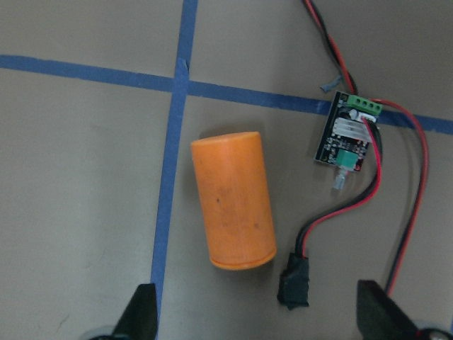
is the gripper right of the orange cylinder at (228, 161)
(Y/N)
Y.
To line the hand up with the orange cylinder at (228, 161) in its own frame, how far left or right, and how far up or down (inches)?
0.5 to the left, then 2.3 up
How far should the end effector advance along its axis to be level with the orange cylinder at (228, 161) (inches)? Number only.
1.6
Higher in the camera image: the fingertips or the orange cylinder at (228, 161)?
The orange cylinder at (228, 161).
